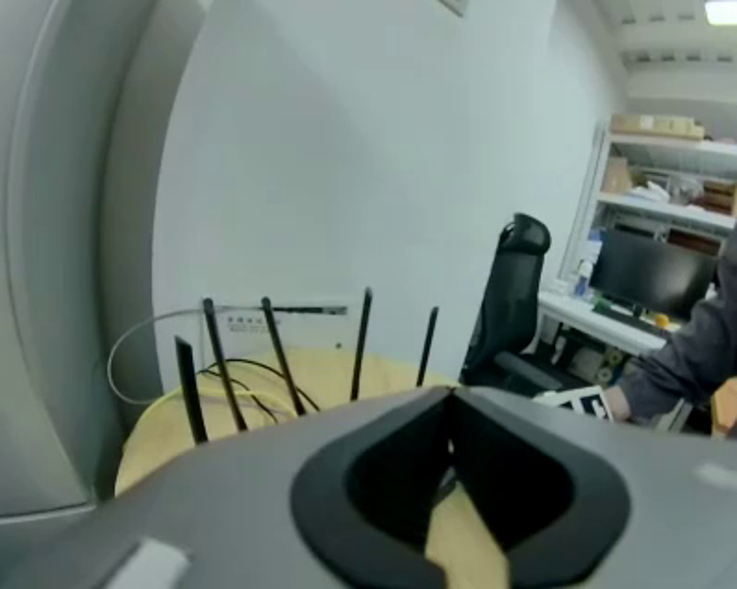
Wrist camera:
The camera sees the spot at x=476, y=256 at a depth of 0.788 m.
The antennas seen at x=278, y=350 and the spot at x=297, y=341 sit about 0.300 m from each other.
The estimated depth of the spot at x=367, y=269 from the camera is 0.655 m.
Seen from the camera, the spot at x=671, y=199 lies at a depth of 0.919 m.
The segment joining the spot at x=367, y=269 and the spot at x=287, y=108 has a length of 0.373 m.
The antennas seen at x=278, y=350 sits 0.332 m from the camera.
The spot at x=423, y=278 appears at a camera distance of 0.734 m.
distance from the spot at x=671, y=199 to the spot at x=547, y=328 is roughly 1.098 m
